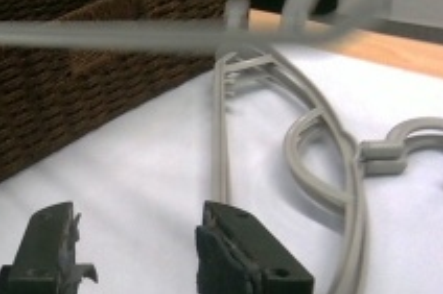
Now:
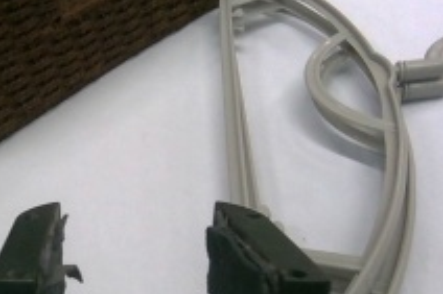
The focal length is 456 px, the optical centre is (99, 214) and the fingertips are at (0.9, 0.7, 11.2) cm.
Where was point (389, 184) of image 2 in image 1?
[347, 248]
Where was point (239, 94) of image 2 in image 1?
[225, 153]
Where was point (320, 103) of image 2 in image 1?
[295, 171]
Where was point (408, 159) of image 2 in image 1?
[364, 228]
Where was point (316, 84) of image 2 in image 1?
[293, 153]
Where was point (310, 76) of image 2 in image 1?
[288, 144]
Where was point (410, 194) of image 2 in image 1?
[364, 258]
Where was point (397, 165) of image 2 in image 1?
[354, 233]
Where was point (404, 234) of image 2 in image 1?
[356, 292]
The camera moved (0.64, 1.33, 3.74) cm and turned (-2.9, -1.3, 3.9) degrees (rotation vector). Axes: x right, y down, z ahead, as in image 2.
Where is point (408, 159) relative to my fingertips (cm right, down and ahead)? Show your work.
In image 1: (364, 228)
Lens distortion: small
With the camera's turn undone = (364, 228) rotated by (2.9, 1.3, -3.9) degrees = (378, 186)
Shift in x = 378 - 408 = -30 px
Pixels from centre = 378 - 99 = 279 px
Depth = (focal length * move right - pixels from centre * move ahead) / shift = (456 * 0.64 - 279 * 3.74) / (-30) = (291.84 - 1043.46) / (-30) = -751.62 / (-30) = 25.1 cm
Right of the camera ~ 17.2 cm
Down from the camera ~ -3.0 cm
From the fingertips = (right, down, depth) - fingertips = (17.2, -3.0, 25.1) - (0.9, 0.7, 11.2) = (16.3, -3.7, 13.9) cm
Between the fingers? no
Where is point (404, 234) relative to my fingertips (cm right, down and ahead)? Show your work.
In image 1: (356, 292)
Lens distortion: small
With the camera's turn undone = (356, 292) rotated by (2.9, 1.3, -3.9) degrees = (372, 251)
Shift in x = 372 - 404 = -32 px
Pixels from centre = 372 - 99 = 273 px
Depth = (focal length * move right - pixels from centre * move ahead) / shift = (456 * 0.64 - 273 * 3.74) / (-32) = (291.84 - 1021.02) / (-32) = -729.18 / (-32) = 22.8 cm
Right of the camera ~ 15.4 cm
Down from the camera ~ 1.0 cm
From the fingertips = (right, down, depth) - fingertips = (15.4, 1.0, 22.8) - (0.9, 0.7, 11.2) = (14.5, 0.3, 11.6) cm
Between the fingers? no
